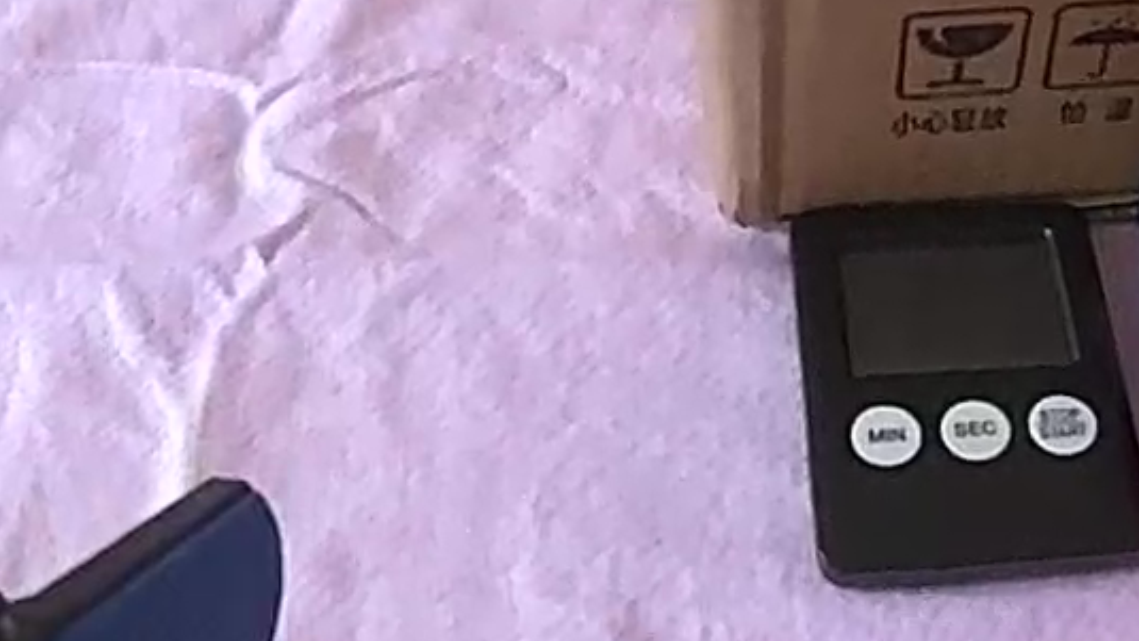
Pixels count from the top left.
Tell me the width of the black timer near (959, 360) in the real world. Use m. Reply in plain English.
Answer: The width across the black timer near (959, 360) works out to 0.051 metres.
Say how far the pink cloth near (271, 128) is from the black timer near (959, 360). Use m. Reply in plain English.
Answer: The direct distance between the pink cloth near (271, 128) and the black timer near (959, 360) works out to 0.137 metres.
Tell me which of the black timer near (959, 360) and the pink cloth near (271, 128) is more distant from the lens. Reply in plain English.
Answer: Between the pink cloth near (271, 128) and the black timer near (959, 360), the one that lies farther from the camera is the pink cloth.
